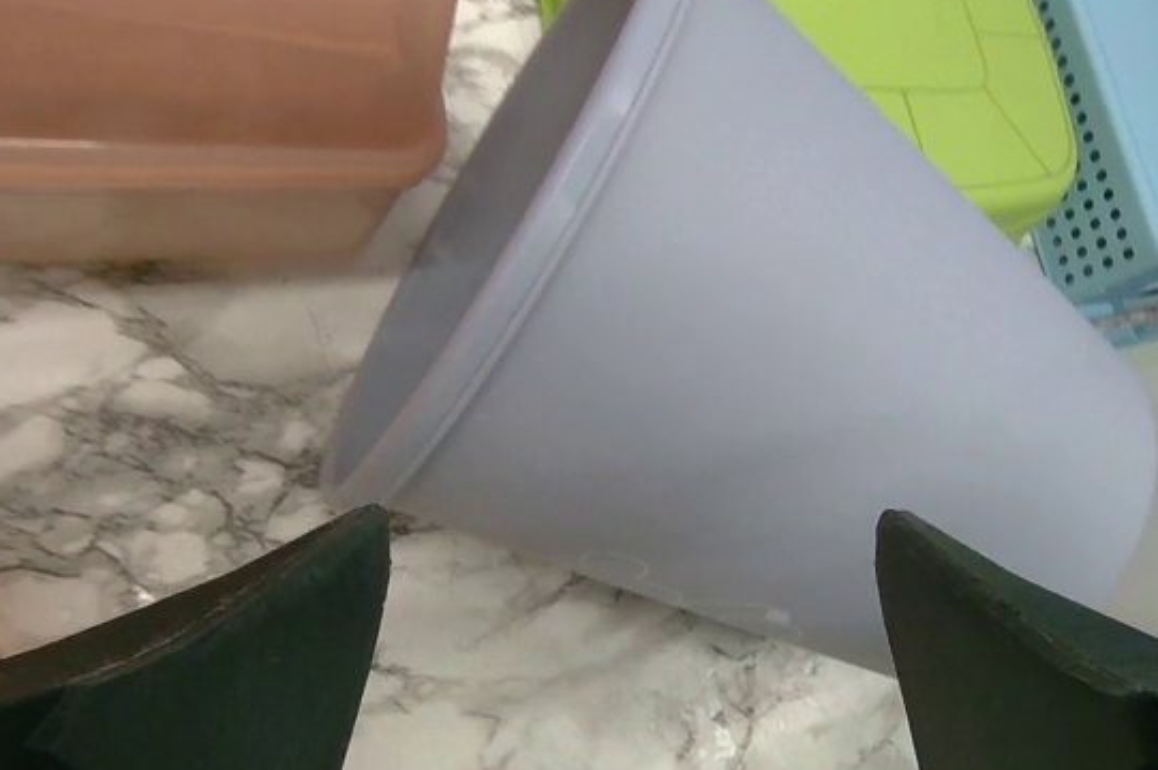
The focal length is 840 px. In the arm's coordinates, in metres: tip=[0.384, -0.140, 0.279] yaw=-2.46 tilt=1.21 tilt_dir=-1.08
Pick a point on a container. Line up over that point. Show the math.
Container: at (212, 75)
Where the gripper would land: (393, 618)
Error right in the picture ≈ -0.091 m
Error up in the picture ≈ 0.153 m
Picture right, in the arm's axes = (cos(yaw), sin(yaw)) = (cos(-2.46), sin(-2.46)) = (-0.777, -0.630)
Picture up, in the arm's axes = (-sin(yaw), cos(yaw)) = (0.630, -0.777)
Move = error right × picture right + error up × picture up = -0.091 × (-0.777, -0.630) + 0.153 × (0.630, -0.777) = (0.167, -0.062) m
Target = tip + move = (0.384, -0.140) + (0.167, -0.062) = (0.551, -0.202) m
Length of the move = √(0.167² + (-0.062)²) = 0.178 m
Lined up before the move (within 0.02 m)? 0.178 ≥ 0.02, so no
